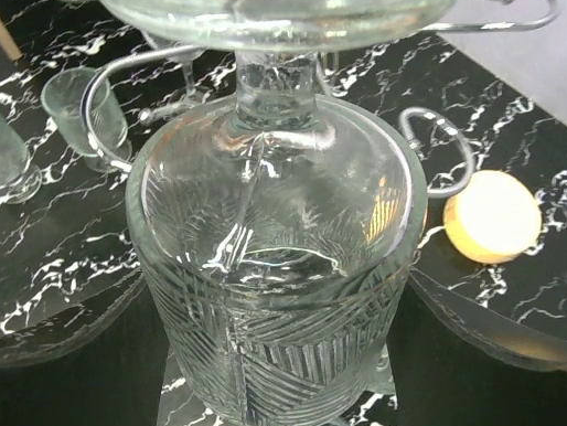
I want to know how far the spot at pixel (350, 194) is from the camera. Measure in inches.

About 3.5 in.

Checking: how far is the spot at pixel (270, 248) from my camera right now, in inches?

About 3.3 in.

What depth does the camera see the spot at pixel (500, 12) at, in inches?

About 22.8 in.

